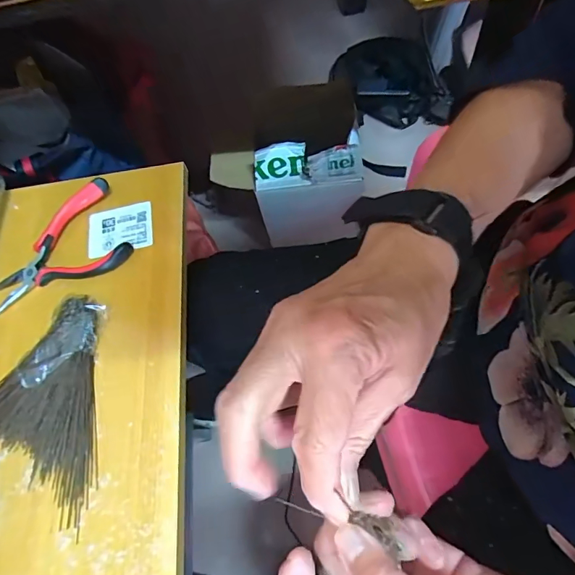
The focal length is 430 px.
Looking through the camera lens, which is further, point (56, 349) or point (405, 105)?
point (405, 105)

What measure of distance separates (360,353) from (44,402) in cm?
25.7

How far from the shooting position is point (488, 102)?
0.260 metres

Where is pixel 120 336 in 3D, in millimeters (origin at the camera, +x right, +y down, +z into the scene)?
(-134, 39, 341)

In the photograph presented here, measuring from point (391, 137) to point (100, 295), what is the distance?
0.864 m

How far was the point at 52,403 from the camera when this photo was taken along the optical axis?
31.1 cm

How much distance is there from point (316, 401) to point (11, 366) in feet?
0.938

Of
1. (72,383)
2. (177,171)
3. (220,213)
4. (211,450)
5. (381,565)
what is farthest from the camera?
(220,213)

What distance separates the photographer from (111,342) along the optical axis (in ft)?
1.109

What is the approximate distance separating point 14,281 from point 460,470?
448mm

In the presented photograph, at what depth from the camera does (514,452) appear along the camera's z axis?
0.313 metres

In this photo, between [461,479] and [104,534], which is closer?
[104,534]

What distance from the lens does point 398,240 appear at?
0.218m

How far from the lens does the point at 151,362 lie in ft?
1.087

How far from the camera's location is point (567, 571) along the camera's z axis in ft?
1.111

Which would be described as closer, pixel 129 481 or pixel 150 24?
pixel 129 481

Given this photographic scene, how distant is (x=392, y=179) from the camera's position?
96.9 cm

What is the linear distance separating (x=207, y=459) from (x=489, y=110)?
0.704 metres

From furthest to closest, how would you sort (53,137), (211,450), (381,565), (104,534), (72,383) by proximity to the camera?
1. (211,450)
2. (53,137)
3. (72,383)
4. (104,534)
5. (381,565)

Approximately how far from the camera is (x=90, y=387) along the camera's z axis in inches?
12.66

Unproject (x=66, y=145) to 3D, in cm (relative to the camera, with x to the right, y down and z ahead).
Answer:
(-29.0, -18.7, 54.7)

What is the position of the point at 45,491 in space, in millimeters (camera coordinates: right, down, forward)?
(-167, 140, 294)

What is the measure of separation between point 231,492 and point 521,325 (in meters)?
0.619
